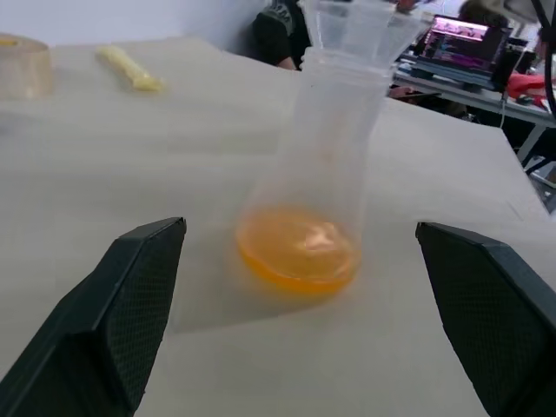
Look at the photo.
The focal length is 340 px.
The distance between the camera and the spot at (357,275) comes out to 22.4 cm.
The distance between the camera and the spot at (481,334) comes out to 7.1 cm.
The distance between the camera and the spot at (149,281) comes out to 7.3 cm.
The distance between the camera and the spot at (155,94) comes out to 46.0 cm.
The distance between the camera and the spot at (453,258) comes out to 8.3 cm.
